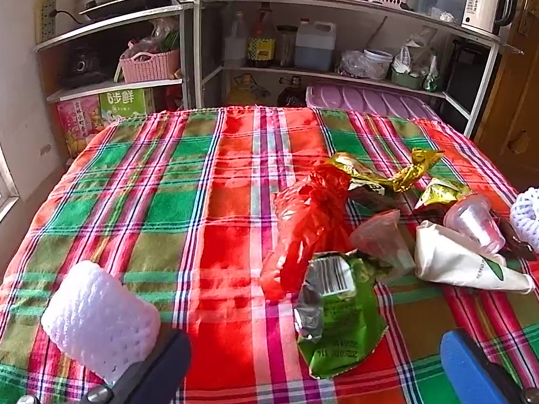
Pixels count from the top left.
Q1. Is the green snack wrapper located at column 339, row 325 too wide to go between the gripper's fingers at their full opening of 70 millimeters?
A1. No

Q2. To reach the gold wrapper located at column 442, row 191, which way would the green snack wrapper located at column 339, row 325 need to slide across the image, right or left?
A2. Right

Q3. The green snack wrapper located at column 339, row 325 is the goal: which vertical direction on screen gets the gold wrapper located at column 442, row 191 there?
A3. Down

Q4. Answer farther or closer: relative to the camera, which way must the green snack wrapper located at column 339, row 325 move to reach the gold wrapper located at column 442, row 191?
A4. Farther

